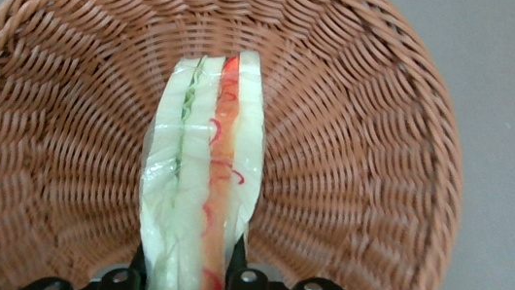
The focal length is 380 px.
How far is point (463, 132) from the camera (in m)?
0.259
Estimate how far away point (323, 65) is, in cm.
24.4
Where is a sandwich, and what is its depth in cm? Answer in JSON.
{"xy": [202, 199], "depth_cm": 14.2}
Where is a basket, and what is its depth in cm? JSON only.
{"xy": [38, 131], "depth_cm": 24.3}
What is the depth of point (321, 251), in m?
0.255
